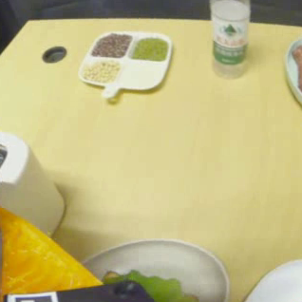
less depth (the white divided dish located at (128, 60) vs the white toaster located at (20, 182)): the white toaster
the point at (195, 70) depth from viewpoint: 528 mm
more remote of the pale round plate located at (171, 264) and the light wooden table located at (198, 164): the light wooden table
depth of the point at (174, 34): 594 mm
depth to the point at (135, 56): 538 mm
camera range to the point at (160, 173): 420 mm
